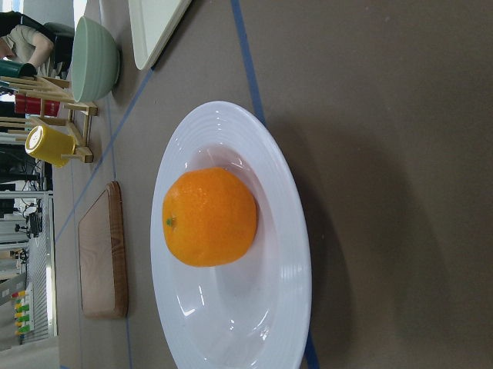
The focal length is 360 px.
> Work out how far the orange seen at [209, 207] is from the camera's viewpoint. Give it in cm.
23.3
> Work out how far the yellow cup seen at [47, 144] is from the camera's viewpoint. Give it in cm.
72.2
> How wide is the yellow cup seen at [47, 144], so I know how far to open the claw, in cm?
8.8
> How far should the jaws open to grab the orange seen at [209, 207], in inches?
2.7
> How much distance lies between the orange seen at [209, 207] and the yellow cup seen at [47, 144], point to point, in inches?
24.7
